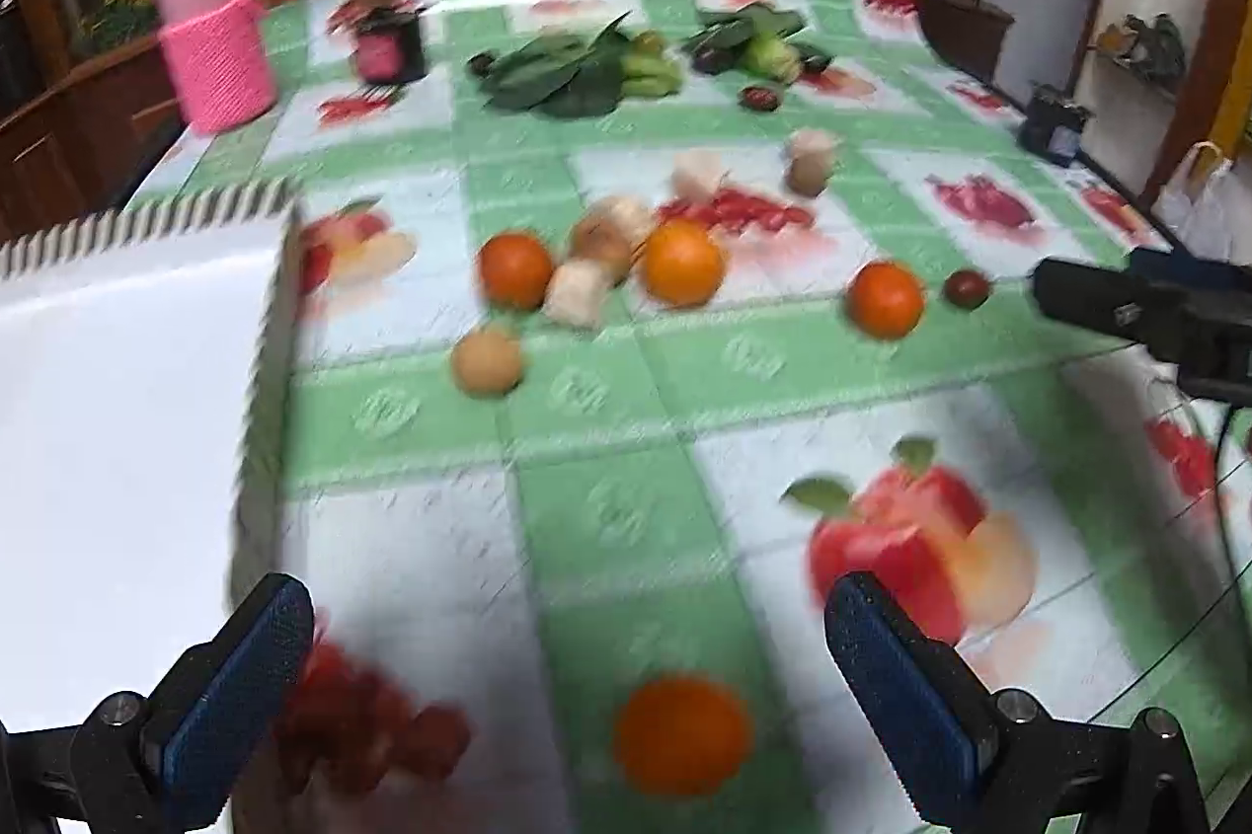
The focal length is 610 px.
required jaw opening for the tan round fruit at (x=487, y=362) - 25mm
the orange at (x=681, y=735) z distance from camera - 118mm
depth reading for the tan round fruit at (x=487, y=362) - 196mm
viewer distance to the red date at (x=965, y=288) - 237mm
